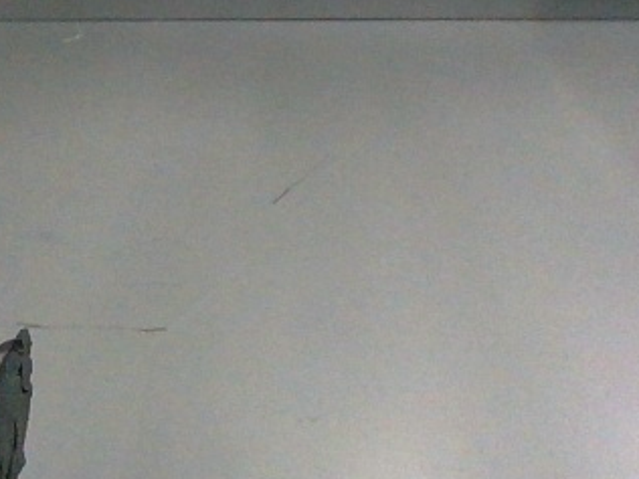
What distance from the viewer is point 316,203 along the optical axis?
1.222 meters

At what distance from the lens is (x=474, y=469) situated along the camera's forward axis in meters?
0.837

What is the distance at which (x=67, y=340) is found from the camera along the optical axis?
966 mm

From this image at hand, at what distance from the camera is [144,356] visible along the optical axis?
0.948 metres

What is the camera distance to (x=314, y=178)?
1278 mm

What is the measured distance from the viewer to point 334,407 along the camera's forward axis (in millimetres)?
897

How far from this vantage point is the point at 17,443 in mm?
101
